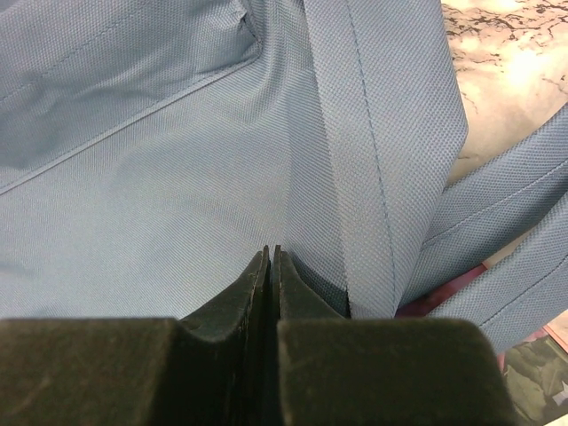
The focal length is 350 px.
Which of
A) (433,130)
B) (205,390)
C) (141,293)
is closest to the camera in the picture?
(205,390)

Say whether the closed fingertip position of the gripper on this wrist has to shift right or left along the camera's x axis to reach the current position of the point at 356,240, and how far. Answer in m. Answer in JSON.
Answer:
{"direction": "right", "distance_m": 0.027}

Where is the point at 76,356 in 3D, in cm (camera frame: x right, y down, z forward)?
(-2.0, 1.3, 3.2)

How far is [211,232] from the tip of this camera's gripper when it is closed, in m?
0.043

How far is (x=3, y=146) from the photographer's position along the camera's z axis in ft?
0.664

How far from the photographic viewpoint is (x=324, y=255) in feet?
0.432

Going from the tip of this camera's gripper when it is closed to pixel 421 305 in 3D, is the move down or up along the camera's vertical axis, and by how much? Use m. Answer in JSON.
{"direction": "down", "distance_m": 0.021}

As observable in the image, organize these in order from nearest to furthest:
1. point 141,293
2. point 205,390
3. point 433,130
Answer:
point 205,390, point 433,130, point 141,293

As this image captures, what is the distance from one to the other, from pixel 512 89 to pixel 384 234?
0.140m

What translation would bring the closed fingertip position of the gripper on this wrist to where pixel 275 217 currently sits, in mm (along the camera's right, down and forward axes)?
(1, -18, 16)

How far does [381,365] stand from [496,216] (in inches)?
5.54

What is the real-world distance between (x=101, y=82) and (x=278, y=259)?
0.442ft

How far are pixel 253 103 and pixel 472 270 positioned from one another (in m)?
0.130

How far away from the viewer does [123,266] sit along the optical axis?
0.196m

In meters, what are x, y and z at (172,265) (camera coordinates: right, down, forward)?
(-0.060, 0.027, 0.183)

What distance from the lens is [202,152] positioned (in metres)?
0.182

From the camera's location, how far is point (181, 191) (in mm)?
185

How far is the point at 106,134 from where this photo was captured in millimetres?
202

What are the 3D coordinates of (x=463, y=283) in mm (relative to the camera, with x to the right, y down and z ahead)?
(80, 31, 156)

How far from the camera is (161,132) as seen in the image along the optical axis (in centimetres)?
19.0

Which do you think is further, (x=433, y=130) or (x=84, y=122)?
(x=84, y=122)

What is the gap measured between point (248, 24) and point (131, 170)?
3.98 inches

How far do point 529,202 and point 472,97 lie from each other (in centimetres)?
7.8

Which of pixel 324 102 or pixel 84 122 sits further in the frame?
pixel 84 122

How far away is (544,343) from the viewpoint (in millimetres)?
148

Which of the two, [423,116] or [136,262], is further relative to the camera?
[136,262]

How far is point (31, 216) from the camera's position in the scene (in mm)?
219
